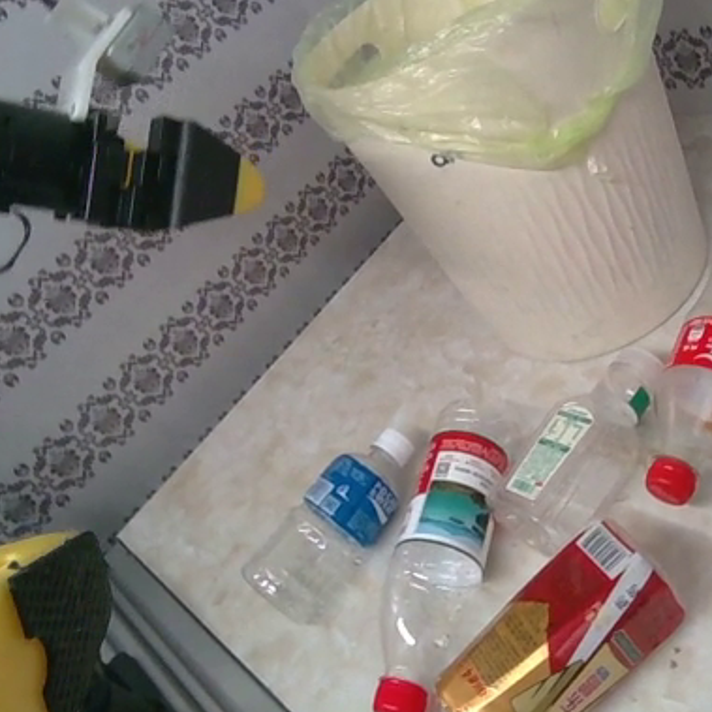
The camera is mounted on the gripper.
Input: If the red cap located at <671, 479> is the target, is a leftward correction in the camera view the wrong move?
Output: Yes
Input: If the camera pans left, will the red cap located at <671, 479> drift toward the middle of the frame?
Output: No
